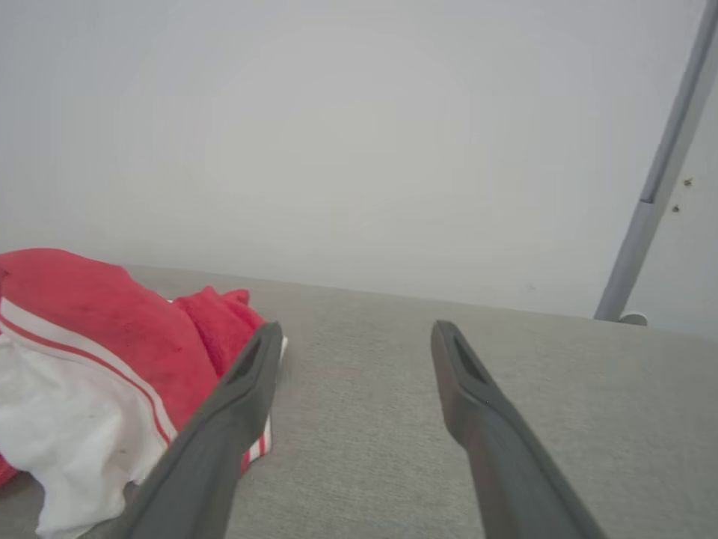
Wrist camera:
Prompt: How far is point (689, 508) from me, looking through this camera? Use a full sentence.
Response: Along the camera's viewing axis, point (689, 508) is 8.8 inches out.

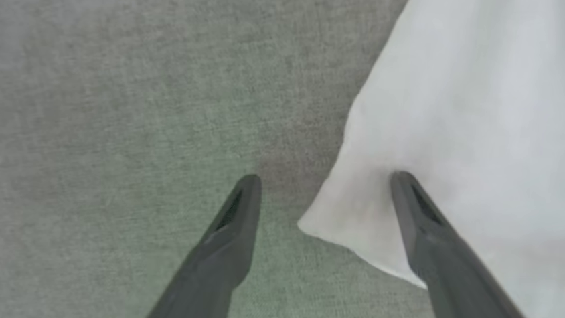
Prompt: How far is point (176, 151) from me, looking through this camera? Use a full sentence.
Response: Along the camera's viewing axis, point (176, 151) is 5.0 inches out.

